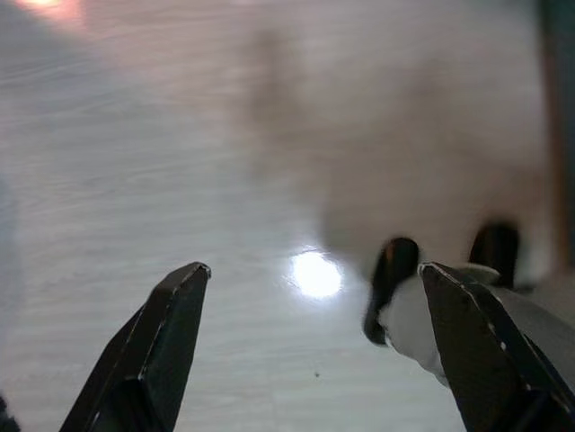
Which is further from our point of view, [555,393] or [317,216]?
[317,216]

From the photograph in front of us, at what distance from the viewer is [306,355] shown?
25.09 inches

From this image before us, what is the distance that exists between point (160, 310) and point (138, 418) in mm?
23

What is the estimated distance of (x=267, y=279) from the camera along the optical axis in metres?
0.630

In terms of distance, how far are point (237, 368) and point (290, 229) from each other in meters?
0.277

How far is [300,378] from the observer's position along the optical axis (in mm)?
644

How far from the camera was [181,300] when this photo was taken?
8.8cm

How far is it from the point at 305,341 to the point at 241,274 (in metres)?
0.160

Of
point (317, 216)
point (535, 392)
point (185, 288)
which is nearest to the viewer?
point (535, 392)

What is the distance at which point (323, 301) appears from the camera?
0.625 meters

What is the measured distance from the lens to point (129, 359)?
0.227ft

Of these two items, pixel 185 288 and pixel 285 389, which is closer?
pixel 185 288

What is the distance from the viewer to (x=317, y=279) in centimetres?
62.2

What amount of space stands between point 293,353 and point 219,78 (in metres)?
0.479

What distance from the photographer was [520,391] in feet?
0.217

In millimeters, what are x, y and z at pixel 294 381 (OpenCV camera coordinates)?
(9, 293, 646)

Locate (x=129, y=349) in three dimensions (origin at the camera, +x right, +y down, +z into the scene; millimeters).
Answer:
(-31, 26, 71)

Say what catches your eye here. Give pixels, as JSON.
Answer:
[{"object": "hazy floor", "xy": [180, 136]}]
